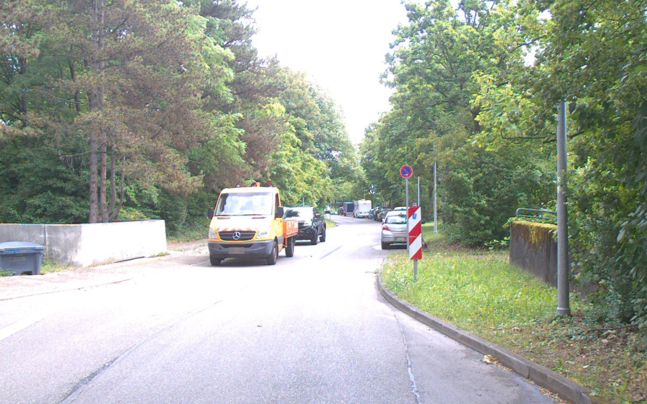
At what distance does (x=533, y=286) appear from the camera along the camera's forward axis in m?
12.4

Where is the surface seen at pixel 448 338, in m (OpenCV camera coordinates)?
(1.54, 1.60, 8.58)

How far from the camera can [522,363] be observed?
668 cm

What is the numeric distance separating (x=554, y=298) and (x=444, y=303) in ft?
5.57

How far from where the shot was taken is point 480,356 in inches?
293

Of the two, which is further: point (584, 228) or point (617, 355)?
point (584, 228)

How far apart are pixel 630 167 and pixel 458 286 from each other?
541cm

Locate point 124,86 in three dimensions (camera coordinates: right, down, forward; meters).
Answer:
(-6.35, -3.52, 22.82)

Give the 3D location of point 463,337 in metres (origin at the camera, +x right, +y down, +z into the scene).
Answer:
(1.66, 1.53, 8.28)

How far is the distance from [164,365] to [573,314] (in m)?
4.93

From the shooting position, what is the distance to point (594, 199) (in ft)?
28.3

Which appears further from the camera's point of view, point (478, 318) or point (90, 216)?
point (90, 216)

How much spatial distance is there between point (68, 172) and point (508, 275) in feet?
67.6

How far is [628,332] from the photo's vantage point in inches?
290

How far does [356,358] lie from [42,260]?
10814 mm

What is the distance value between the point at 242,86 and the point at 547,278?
89.0ft

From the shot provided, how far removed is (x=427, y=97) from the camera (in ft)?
88.1

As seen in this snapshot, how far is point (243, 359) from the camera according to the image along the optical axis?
24.2 feet

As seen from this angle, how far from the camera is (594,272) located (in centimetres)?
872

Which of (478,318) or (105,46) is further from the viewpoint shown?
(105,46)

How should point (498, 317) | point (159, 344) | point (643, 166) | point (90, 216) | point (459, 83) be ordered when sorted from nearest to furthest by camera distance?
point (643, 166) → point (159, 344) → point (498, 317) → point (459, 83) → point (90, 216)

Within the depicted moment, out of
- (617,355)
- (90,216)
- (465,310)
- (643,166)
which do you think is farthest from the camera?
(90,216)

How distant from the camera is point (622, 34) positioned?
8.47m
